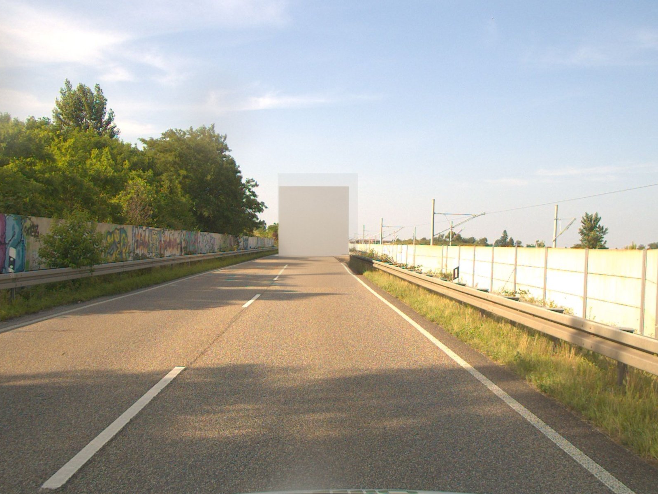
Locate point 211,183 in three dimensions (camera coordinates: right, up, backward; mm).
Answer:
(-10717, 5538, -60757)

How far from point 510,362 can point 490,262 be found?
3659 centimetres

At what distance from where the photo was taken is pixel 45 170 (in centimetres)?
2480

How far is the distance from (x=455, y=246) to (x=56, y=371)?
49.8 meters

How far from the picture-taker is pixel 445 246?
59604 millimetres

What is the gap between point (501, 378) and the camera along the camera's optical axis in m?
7.78

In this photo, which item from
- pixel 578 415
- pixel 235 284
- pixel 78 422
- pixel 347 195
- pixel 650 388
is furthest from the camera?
pixel 347 195

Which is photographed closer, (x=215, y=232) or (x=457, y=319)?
(x=457, y=319)

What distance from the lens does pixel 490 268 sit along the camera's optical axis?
44140 millimetres

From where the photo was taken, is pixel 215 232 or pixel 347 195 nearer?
pixel 347 195

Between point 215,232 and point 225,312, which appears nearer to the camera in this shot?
point 225,312

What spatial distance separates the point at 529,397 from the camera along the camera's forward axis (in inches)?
270

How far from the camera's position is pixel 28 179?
21.7 meters

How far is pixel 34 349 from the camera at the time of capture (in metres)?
9.41

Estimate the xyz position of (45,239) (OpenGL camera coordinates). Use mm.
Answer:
(-7648, 185, -17905)

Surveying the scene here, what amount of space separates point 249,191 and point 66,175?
47.5m

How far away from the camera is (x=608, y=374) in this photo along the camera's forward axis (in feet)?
24.3

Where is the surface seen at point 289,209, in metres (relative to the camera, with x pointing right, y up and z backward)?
(-1.89, 1.70, -31.74)

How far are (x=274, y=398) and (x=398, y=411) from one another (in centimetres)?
126

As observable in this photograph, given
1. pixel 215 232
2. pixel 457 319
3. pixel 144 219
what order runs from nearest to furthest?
pixel 457 319, pixel 144 219, pixel 215 232

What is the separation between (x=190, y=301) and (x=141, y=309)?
2.39 m

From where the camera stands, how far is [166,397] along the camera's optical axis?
6.64 meters

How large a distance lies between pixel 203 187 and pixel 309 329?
48.9 meters
